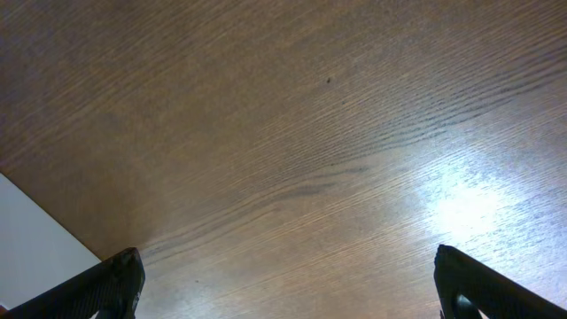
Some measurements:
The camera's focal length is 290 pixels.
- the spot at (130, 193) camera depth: 303 mm
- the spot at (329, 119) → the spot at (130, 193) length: 220 mm
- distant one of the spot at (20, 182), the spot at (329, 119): the spot at (20, 182)
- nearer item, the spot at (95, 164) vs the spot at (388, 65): the spot at (388, 65)
